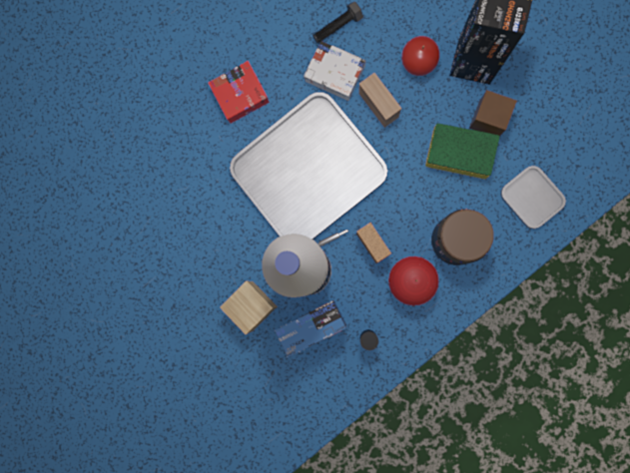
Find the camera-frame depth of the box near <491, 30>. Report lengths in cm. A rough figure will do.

~82cm.

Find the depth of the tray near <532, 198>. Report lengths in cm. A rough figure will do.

~98cm.

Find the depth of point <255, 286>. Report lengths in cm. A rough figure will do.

~97cm.

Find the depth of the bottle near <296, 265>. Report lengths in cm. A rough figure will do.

~69cm.

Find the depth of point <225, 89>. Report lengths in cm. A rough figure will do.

~101cm.

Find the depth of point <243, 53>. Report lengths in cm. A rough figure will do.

~104cm.

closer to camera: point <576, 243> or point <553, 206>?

Point <553, 206>.

